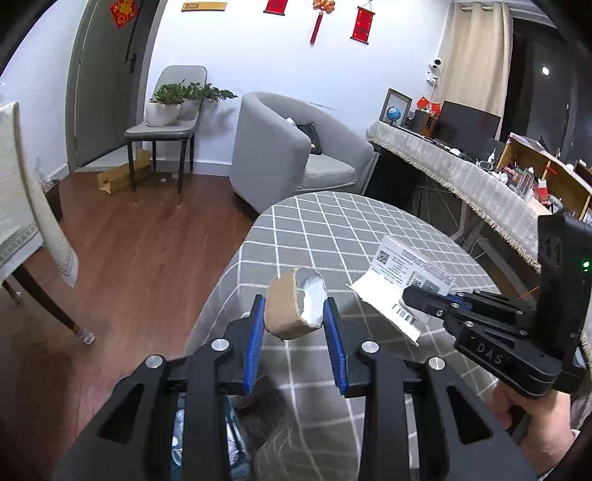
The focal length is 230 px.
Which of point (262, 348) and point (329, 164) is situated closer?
point (262, 348)

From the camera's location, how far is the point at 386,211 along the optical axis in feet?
1.448

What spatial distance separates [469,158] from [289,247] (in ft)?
4.302

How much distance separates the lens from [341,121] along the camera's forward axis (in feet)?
4.918

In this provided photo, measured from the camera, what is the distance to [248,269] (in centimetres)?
22.4

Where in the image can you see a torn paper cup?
[296, 302]

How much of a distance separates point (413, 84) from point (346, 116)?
69.3cm

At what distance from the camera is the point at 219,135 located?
4.692 ft

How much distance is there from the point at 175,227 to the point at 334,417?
1.118 m

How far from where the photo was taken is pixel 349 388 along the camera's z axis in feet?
0.203

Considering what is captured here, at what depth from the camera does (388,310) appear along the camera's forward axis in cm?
16.9

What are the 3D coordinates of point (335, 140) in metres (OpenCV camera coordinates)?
(0.258, -0.654, 1.307)

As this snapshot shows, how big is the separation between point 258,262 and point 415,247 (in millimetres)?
276

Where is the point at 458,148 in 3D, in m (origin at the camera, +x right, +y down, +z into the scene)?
(1.159, -0.679, 1.191)

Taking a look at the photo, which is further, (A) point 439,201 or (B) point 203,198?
(A) point 439,201

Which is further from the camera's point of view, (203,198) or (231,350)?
(203,198)

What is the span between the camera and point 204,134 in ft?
4.588

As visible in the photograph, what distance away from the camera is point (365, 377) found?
64 mm
